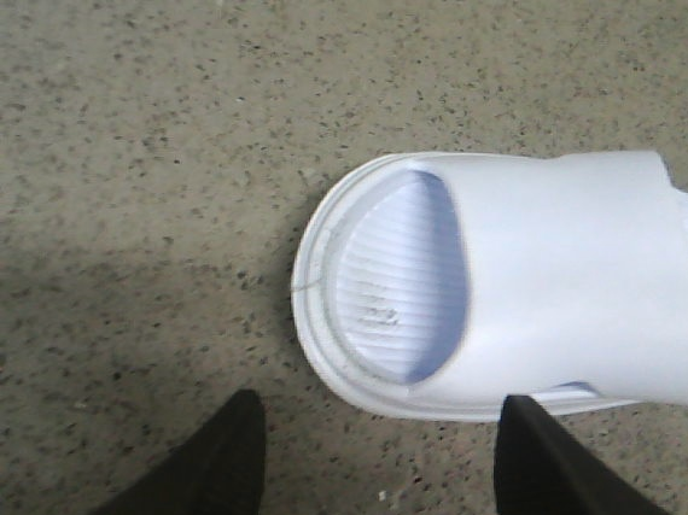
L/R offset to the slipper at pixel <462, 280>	1.0 in right
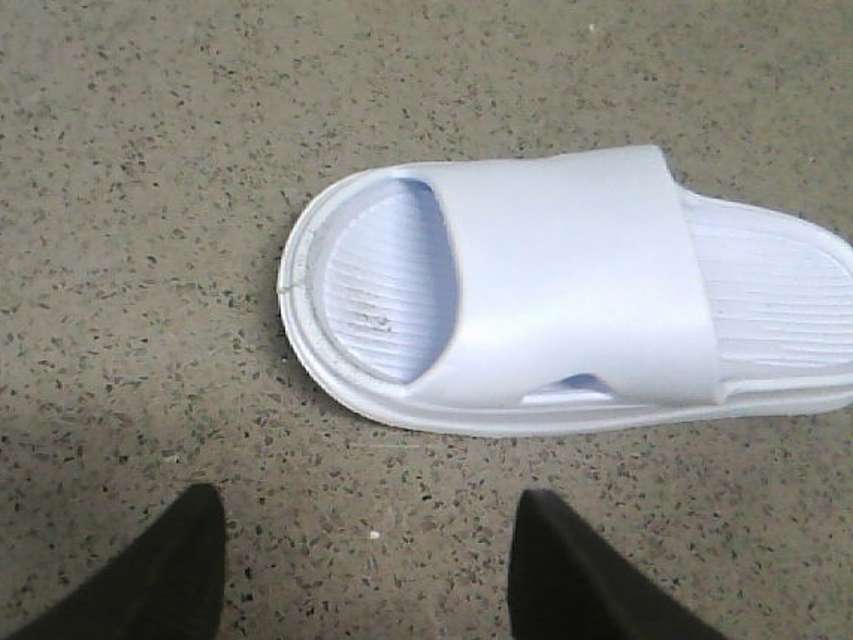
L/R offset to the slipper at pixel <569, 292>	2.3 in right
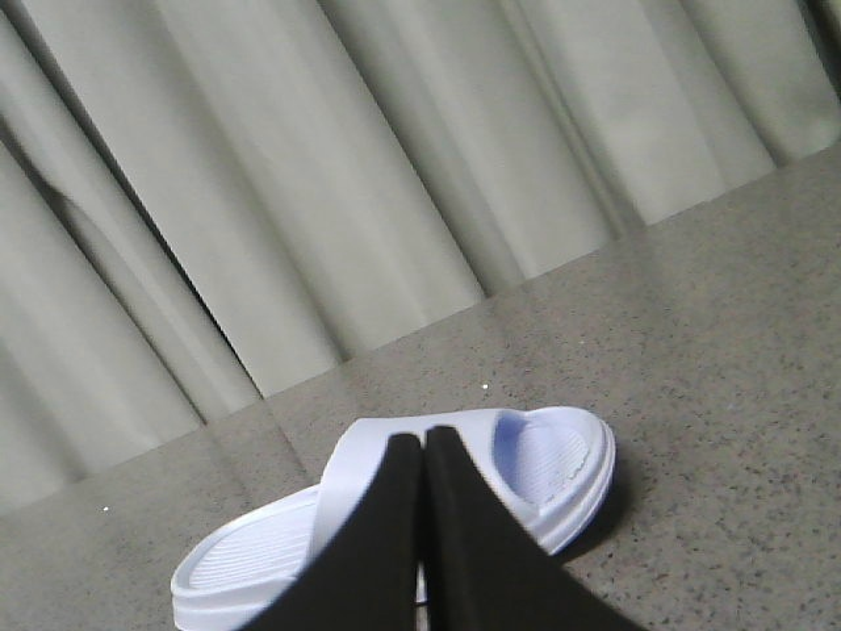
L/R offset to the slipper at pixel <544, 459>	2.3 in right
